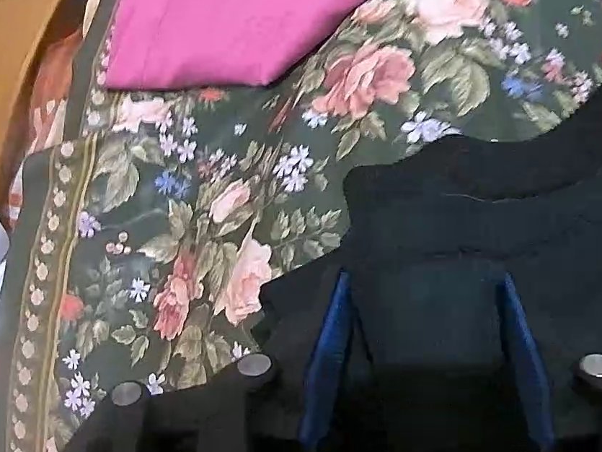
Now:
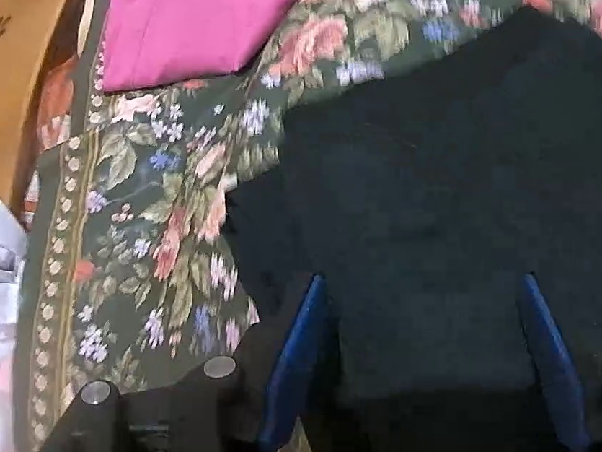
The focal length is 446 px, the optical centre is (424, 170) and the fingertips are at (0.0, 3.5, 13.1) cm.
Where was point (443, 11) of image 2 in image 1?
[524, 60]
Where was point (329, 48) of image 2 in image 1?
[392, 87]
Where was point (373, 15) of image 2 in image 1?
[446, 53]
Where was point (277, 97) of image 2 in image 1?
[323, 143]
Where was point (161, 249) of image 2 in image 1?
[164, 299]
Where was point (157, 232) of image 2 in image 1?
[159, 275]
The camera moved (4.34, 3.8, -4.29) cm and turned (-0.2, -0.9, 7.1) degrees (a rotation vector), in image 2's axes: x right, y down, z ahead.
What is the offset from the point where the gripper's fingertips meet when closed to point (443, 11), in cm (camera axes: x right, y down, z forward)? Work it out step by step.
Match in image 1: (524, 60)
Lens distortion: small
With the camera's turn undone = (524, 60) rotated by (0.2, 0.9, -7.1) degrees = (517, 46)
Disparity in x = 517 − 443 = 74 px
Pixels from centre = 517 − 424 = 93 px
Depth = (focal length × move right − pixels from centre × move ahead) / disparity = (446 × 4.34 − 93 × (-4.29)) / 74 = (1935.64 − (-398.97)) / 74 = 2334.61 / 74 = 31.5 cm
Right of the camera ≈ 1.4 cm
Down from the camera ≈ -11.8 cm
Offset = (right, down, depth) − fingertips = (1.4, -11.8, 31.5) − (0.0, 3.5, 13.1) = (1.4, -15.3, 18.4) cm
Is that point where the fingertips would close? no
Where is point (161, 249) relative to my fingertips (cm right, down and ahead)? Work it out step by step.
Match in image 1: (164, 299)
Lens distortion: too large to triangulate
Estimated depth ≈ 26.7 cm
Right of the camera ≈ -18.3 cm
Down from the camera ≈ 5.5 cm
Offset = (right, down, depth) − fingertips = (-18.3, 5.5, 26.7) − (0.0, 3.5, 13.1) = (-18.3, 2.0, 13.6) cm
Is that point where the fingertips would close? no
